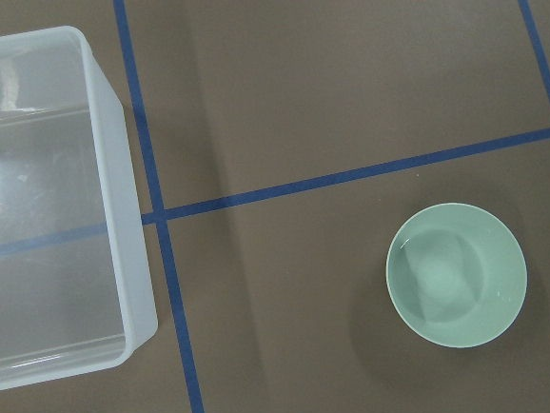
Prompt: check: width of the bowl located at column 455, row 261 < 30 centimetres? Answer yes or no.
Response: Yes.

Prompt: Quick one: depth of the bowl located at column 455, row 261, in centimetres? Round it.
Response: 41 centimetres.

